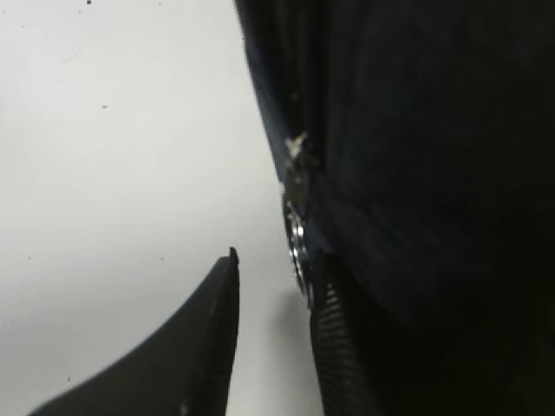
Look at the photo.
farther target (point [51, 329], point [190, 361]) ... point [51, 329]
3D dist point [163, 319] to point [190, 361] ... 4.3 in
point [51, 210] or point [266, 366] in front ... point [266, 366]
